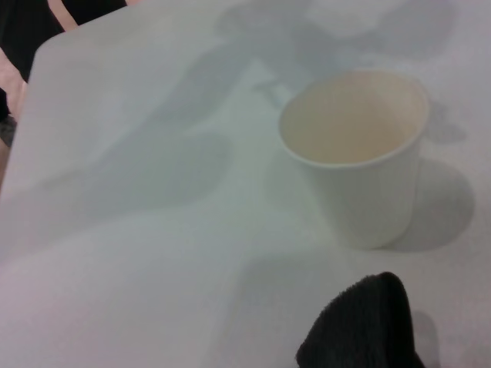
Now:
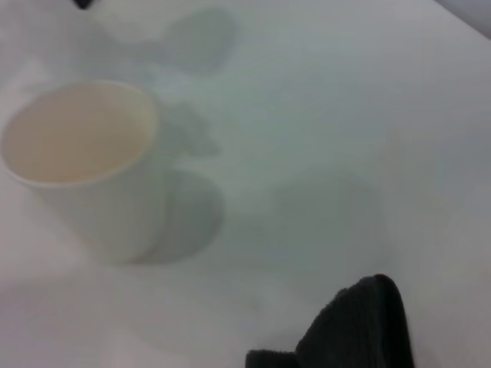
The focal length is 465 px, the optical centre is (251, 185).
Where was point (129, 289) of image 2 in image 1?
[374, 265]
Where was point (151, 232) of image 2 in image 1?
[398, 210]
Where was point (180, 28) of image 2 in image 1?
[394, 15]
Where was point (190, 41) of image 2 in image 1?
[406, 27]
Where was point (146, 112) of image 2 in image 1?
[404, 91]
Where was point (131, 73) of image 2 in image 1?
[348, 63]
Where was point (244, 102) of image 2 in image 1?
[475, 83]
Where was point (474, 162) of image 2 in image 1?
out of view
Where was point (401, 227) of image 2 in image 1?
out of view
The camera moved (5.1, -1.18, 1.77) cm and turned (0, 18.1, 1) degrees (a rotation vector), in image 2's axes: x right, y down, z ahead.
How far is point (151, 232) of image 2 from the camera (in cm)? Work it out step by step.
In image 1: (398, 210)
Lens distortion: small
Without the rotation = (398, 210) rotated by (0, -18.1, -1) degrees = (247, 208)
Shift in x = 247 − 151 = 96 px
Pixels from centre = 247 − 251 = -4 px
Depth = (focal length × move right − pixels from centre × move ahead) ÷ shift = (465 × 5.1 − (-4) × 1.77) ÷ 96 = (2371.5 − (-7.08)) ÷ 96 = 2378.58 ÷ 96 = 24.8 cm
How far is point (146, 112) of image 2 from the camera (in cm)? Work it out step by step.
In image 1: (404, 91)
Lens distortion: small
Without the rotation = (404, 91) rotated by (0, -18.1, -1) degrees = (250, 94)
Shift in x = 250 − 146 = 104 px
Pixels from centre = 250 − 251 = -1 px
Depth = (focal length × move right − pixels from centre × move ahead) ÷ shift = (465 × 5.1 − (-1) × 1.77) ÷ 104 = (2371.5 − (-1.77)) ÷ 104 = 2373.27 ÷ 104 = 22.8 cm
